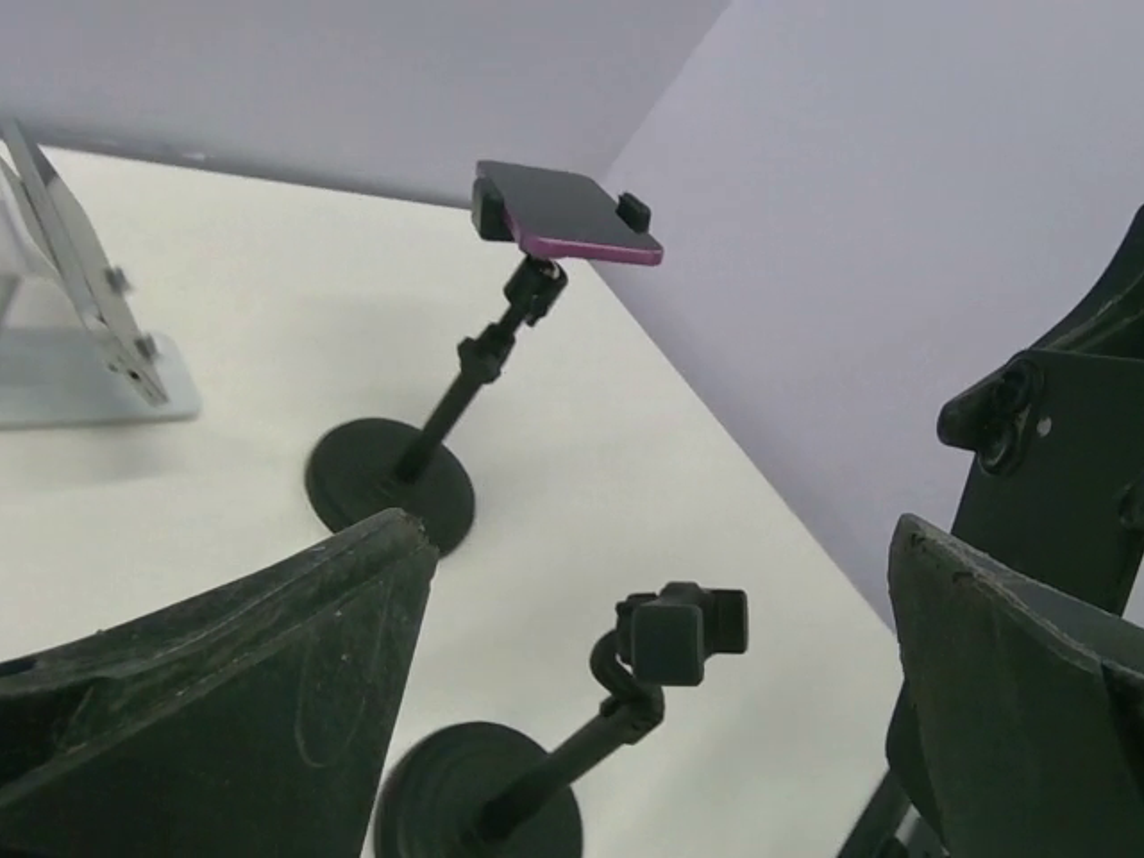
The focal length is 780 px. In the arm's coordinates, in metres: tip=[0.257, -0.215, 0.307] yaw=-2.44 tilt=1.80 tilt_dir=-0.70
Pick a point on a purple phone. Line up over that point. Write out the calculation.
Purple phone: pixel (565, 224)
Going straight down, the gripper lands: below the image
Gap right in the image ≈ -0.025 m
Gap up in the image ≈ 0.251 m
Image right, in the arm's axes = (cos(yaw), sin(yaw)) = (cos(-2.44), sin(-2.44)) = (-0.764, -0.645)
Image up, in the arm's axes = (-sin(yaw), cos(yaw)) = (0.645, -0.764)
Move = gap right × image right + gap up × image up = -0.025 × (-0.764, -0.645) + 0.251 × (0.645, -0.764) = (0.181, -0.176) m
New position = tip + move = (0.257, -0.215) + (0.181, -0.176) = (0.438, -0.391) m
Length of the move = √(0.181² + (-0.176)²) = 0.252 m
Lined up to begin with (within 0.02 m)? 0.252 ≥ 0.02, so no
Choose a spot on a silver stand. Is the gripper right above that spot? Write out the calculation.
Silver stand: pixel (29, 376)
Going straight down, the gripper lands: below the image
Gap right in the image ≈ -0.212 m
Gap up in the image ≈ 0.230 m
Image right, in the arm's axes = (cos(yaw), sin(yaw)) = (cos(-2.44), sin(-2.44)) = (-0.764, -0.645)
Image up, in the arm's axes = (-sin(yaw), cos(yaw)) = (0.645, -0.764)
Move = gap right × image right + gap up × image up = -0.212 × (-0.764, -0.645) + 0.230 × (0.645, -0.764) = (0.310, -0.039) m
New position = tip + move = (0.257, -0.215) + (0.310, -0.039) = (0.567, -0.254) m
Length of the move = √(0.310² + (-0.039)²) = 0.312 m
Lined up (within 0.02 m)? 0.312 ≥ 0.02, so no
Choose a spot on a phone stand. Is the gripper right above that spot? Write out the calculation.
Phone stand: pixel (381, 465)
Going straight down, the gripper lands: below the image
Gap right in the image ≈ -0.035 m
Gap up in the image ≈ 0.284 m
Image right, in the arm's axes = (cos(yaw), sin(yaw)) = (cos(-2.44), sin(-2.44)) = (-0.764, -0.645)
Image up, in the arm's axes = (-sin(yaw), cos(yaw)) = (0.645, -0.764)
Move = gap right × image right + gap up × image up = -0.035 × (-0.764, -0.645) + 0.284 × (0.645, -0.764) = (0.210, -0.194) m
New position = tip + move = (0.257, -0.215) + (0.210, -0.194) = (0.467, -0.409) m
Length of the move = √(0.210² + (-0.194)²) = 0.286 m
Lined up (within 0.02 m)? 0.286 ≥ 0.02, so no
